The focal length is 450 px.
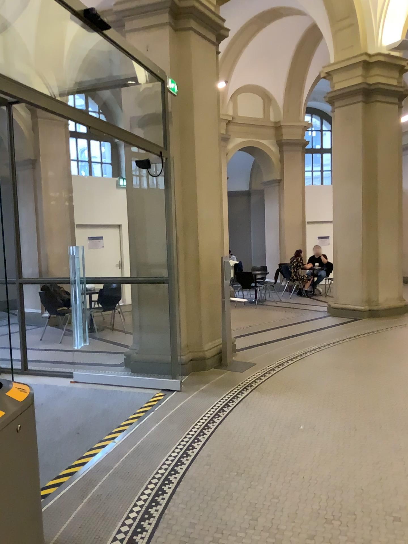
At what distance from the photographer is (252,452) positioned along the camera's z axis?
3248 mm

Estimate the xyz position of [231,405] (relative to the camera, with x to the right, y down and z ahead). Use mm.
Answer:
(247, 1249, 4164)

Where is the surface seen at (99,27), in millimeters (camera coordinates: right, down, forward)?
(-809, -1872, 3484)

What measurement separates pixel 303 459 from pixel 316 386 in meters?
1.51

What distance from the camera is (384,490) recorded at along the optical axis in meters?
2.72

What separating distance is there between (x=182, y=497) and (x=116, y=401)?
1.78 m

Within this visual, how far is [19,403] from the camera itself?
1.64 m

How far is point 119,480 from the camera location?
294 centimetres

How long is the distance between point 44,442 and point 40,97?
8.28 feet

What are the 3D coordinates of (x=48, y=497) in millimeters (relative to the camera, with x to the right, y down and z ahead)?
(-954, 1388, 2764)

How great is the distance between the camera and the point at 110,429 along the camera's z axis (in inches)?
148

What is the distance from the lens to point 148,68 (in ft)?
14.7

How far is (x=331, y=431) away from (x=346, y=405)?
57 centimetres

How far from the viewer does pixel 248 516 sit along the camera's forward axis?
8.32 ft

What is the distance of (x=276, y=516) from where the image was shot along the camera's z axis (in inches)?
99.3

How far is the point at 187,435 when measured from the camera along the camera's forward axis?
3.56m
